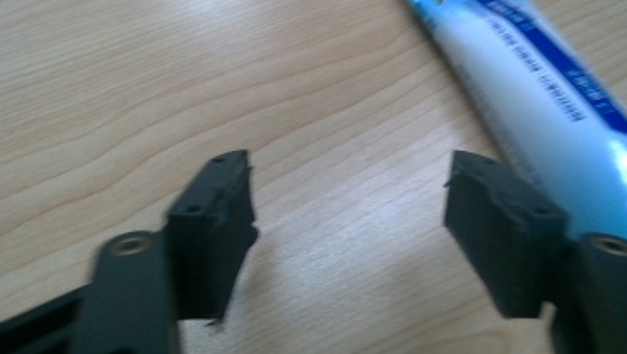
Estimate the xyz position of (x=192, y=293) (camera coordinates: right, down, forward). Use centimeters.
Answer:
(-2.5, 2.4, 7.7)

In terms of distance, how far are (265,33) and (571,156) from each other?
0.137 m

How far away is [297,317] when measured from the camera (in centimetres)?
11.8

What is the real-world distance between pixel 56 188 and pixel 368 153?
11.8cm

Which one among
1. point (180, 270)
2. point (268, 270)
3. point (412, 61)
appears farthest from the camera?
point (412, 61)

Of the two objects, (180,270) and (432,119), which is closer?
(180,270)

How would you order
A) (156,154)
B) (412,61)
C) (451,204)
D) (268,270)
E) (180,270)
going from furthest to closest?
(412,61) > (156,154) > (268,270) > (451,204) > (180,270)

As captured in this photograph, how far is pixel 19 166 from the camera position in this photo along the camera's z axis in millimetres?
143

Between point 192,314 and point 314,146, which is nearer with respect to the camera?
point 192,314

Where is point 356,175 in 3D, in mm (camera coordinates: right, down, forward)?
(17, -1, 141)

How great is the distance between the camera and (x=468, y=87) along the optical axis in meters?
0.154

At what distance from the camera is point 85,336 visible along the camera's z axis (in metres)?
0.052

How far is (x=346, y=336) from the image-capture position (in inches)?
4.54

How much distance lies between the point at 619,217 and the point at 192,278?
0.116 m

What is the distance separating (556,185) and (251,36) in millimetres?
141

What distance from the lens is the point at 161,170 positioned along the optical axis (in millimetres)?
143

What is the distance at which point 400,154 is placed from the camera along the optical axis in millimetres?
145

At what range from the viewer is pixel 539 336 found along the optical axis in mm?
114

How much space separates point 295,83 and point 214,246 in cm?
10.4

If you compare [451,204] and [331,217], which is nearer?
[451,204]

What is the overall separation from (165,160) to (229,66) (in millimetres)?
52

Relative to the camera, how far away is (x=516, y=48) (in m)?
0.136

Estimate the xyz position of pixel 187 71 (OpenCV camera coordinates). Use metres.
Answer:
(-0.056, -0.046, 0.165)
